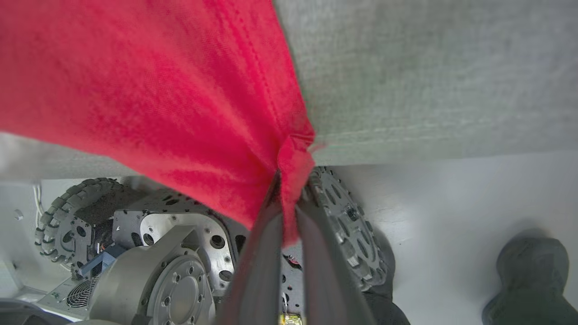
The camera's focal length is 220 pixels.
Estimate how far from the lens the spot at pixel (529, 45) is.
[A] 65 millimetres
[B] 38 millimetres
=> A
